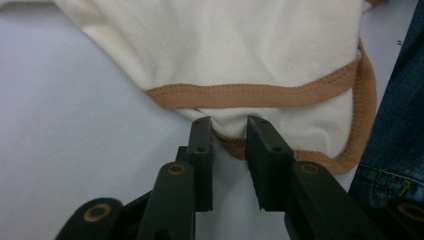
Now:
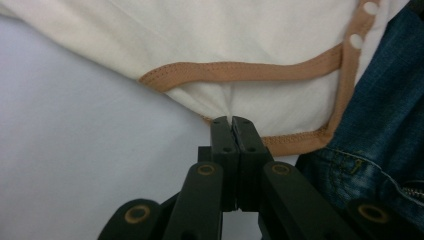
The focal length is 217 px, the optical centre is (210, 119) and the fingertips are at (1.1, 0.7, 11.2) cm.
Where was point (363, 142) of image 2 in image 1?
[409, 161]
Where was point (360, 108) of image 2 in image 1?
[400, 122]
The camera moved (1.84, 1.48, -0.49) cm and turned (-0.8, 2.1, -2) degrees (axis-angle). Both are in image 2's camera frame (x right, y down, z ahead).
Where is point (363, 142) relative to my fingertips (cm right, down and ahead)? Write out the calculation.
In image 1: (409, 161)
Lens distortion: small
Without the rotation = (409, 161) rotated by (0.8, -2.1, 2) degrees = (393, 163)
Shift in x = 393 - 363 = 30 px
Pixels from centre = 393 - 210 = 183 px
Depth = (focal length * move right - pixels from centre * move ahead) / shift = (217 * 1.84 - 183 * (-0.49)) / 30 = (399.28 - (-89.67)) / 30 = 488.95 / 30 = 16.3 cm
Right of the camera = (x - centre x) * depth / focal length = (363 - 210) * 16.3 / 217 = 11.5 cm
Down from the camera = (y - centre y) * depth / focal length = (142 - 119) * 16.3 / 217 = 1.7 cm
Offset = (right, down, depth) - fingertips = (11.5, 1.7, 16.3) - (1.1, 0.7, 11.2) = (10.4, 1.0, 5.1) cm
If I closed now, would that point be between the fingertips? no
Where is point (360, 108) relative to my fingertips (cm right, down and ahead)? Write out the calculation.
In image 1: (400, 122)
Lens distortion: small
Without the rotation = (400, 122) rotated by (0.8, -2.1, 2) degrees = (386, 125)
Shift in x = 386 - 360 = 26 px
Pixels from centre = 386 - 210 = 176 px
Depth = (focal length * move right - pixels from centre * move ahead) / shift = (217 * 1.84 - 176 * (-0.49)) / 26 = (399.28 - (-86.24)) / 26 = 485.52 / 26 = 18.7 cm
Right of the camera = (x - centre x) * depth / focal length = (360 - 210) * 18.7 / 217 = 12.9 cm
Down from the camera = (y - centre y) * depth / focal length = (108 - 119) * 18.7 / 217 = -0.9 cm
Offset = (right, down, depth) - fingertips = (12.9, -0.9, 18.7) - (1.1, 0.7, 11.2) = (11.8, -1.6, 7.5) cm
If I closed now, would that point be between the fingertips? no
